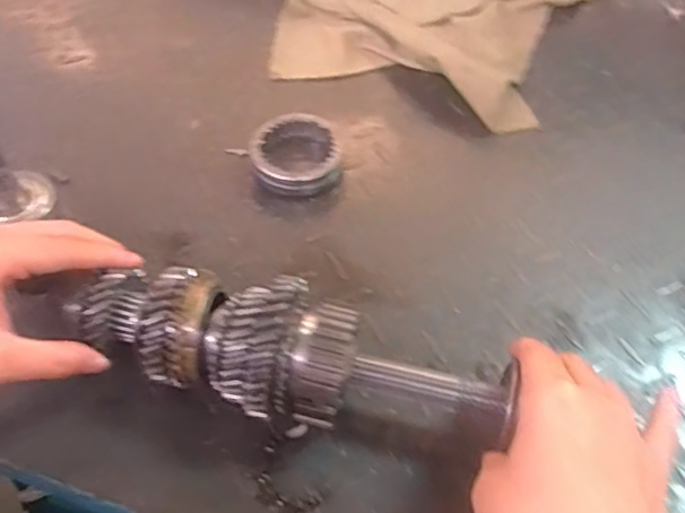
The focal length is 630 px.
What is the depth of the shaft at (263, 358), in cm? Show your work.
Edges: (86, 281), (506, 446)
True size ≈ 24.8 cm
Apparent size = sqrt((506 - 86)^2 + (446 - 281)^2) = 451 px
Depth = focal length * true size / apparent size = 630 * 24.8 / 451 = 34.6 cm
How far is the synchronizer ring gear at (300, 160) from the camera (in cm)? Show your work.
Edges: (248, 153), (342, 153)
True size ≈ 7.2 cm
Apparent size = 342 - 248 = 94 px
Depth = focal length * true size / apparent size = 630 * 7.2 / 94 = 48.3 cm
